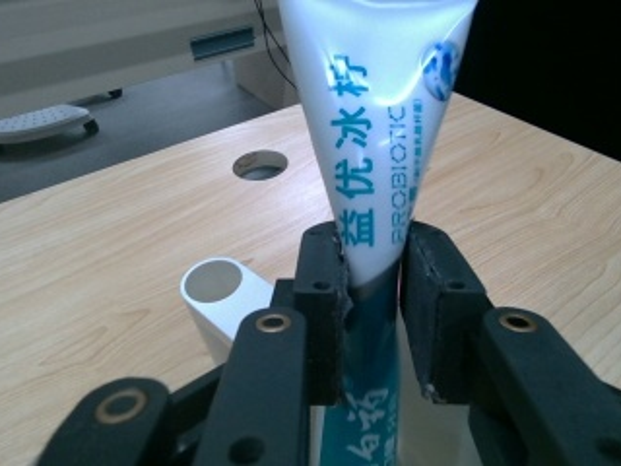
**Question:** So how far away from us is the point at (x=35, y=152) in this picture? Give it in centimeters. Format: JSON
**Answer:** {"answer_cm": 161.6}

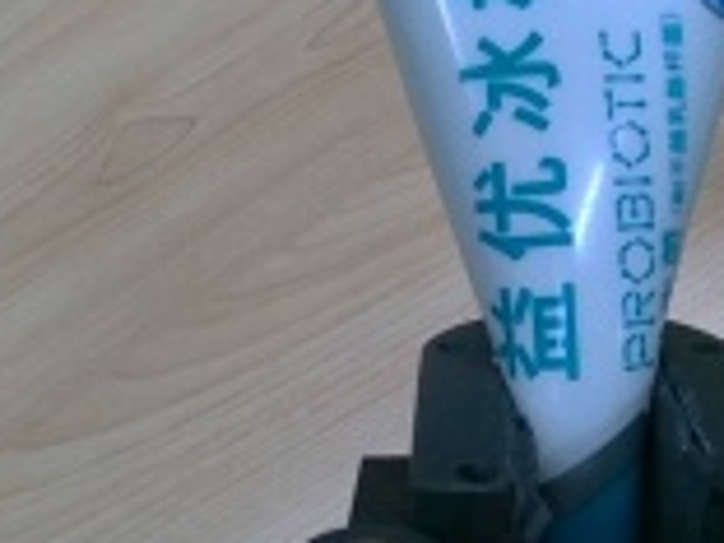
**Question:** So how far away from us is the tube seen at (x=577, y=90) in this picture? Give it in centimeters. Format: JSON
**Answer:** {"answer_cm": 8.0}

